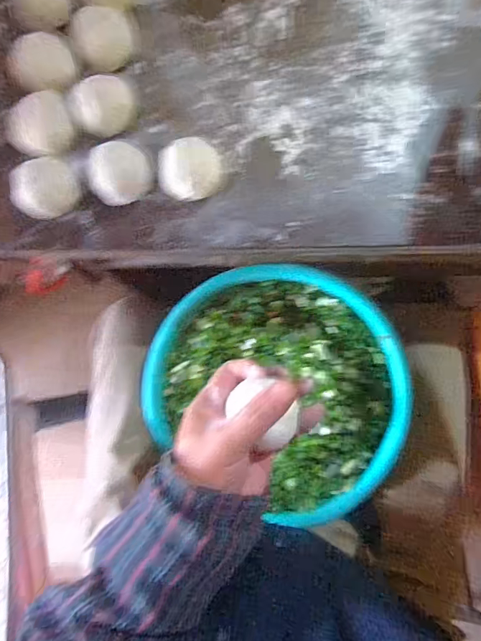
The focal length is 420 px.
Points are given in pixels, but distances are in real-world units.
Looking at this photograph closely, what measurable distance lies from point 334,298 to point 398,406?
13.7 centimetres

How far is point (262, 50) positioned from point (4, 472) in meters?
0.634

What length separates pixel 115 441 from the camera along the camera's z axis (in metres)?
0.481

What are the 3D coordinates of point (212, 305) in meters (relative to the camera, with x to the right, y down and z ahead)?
(-0.033, -0.017, 0.498)

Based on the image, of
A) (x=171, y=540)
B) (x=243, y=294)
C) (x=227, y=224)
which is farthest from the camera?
(x=243, y=294)

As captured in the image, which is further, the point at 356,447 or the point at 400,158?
the point at 356,447

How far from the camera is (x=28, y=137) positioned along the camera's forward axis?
0.366 m

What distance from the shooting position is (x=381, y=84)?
1.271 ft

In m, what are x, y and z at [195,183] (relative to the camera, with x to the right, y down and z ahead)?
(-0.038, -0.117, 0.359)

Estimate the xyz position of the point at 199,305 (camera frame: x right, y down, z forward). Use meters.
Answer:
(-0.049, -0.018, 0.498)

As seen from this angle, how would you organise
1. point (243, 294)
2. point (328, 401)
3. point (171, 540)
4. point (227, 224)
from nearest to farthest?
point (171, 540)
point (227, 224)
point (328, 401)
point (243, 294)

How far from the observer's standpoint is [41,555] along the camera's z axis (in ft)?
2.297

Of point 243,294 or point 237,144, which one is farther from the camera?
point 243,294

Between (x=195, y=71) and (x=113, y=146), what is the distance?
116 mm

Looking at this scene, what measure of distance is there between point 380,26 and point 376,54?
2.9cm

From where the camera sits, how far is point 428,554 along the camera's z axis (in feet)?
1.389

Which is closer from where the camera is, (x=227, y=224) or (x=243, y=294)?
(x=227, y=224)

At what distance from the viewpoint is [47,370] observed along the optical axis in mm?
992

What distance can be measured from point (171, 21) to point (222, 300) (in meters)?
0.279

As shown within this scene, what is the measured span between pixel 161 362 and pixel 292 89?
31.7cm

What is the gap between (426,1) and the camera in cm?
39.7

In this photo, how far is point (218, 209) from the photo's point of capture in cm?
37.4

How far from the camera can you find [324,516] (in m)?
0.437
